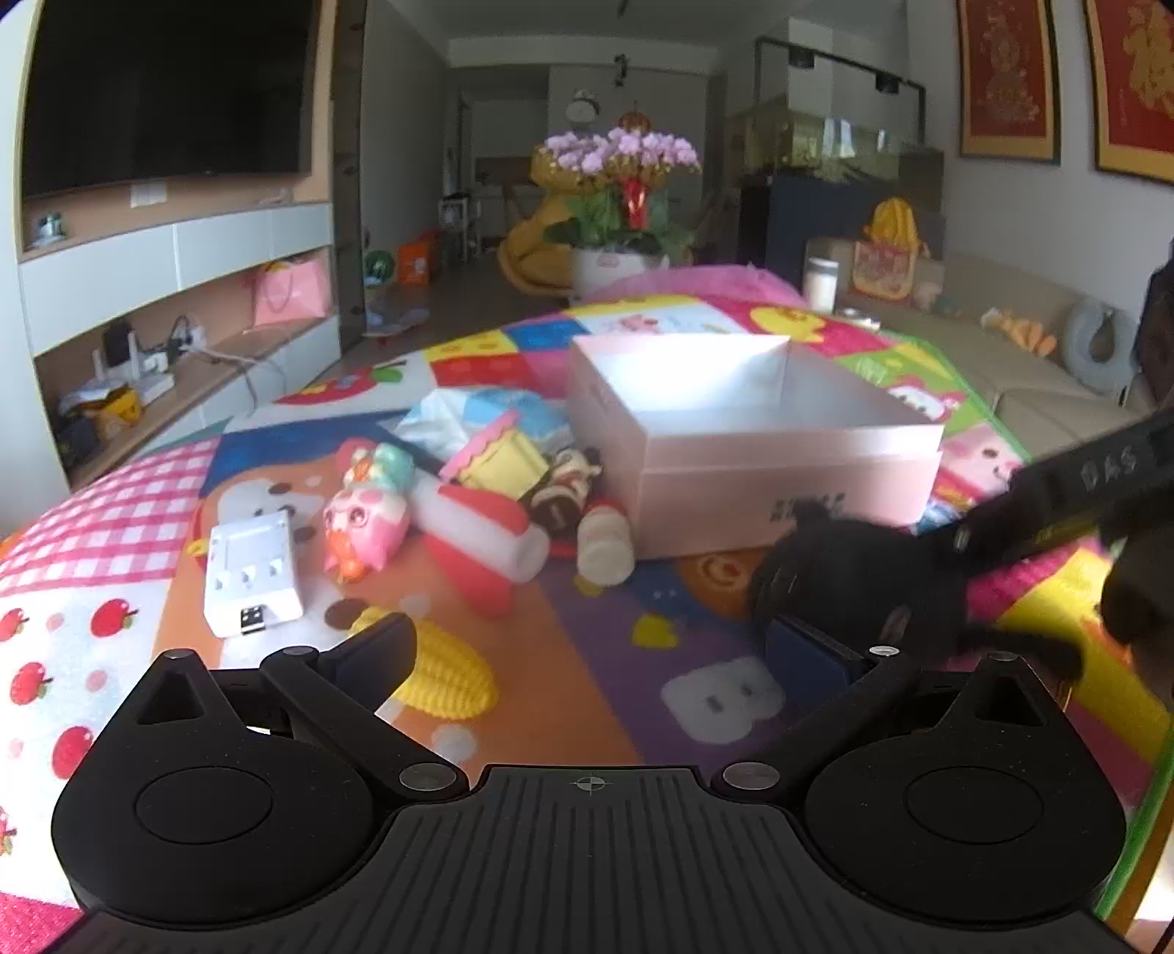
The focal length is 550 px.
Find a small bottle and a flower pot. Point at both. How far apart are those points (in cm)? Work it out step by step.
Small bottle: at (604, 550), depth ≈ 24.6 cm
Flower pot: at (617, 220), depth ≈ 125.4 cm
Difference in the image plane ≈ 68.8 cm
Depth difference = 125.4 - 24.6 = 100.8 cm
Distance = √(difference in the image plane² + depth difference²) = √(68.8² + 100.8²) = 122.0 cm
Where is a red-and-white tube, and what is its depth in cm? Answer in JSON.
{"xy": [485, 528], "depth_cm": 24.5}
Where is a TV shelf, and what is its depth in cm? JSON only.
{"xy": [183, 307], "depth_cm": 144.7}
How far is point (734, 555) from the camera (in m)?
0.279
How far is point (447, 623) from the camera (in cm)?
23.1
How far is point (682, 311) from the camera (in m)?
0.697
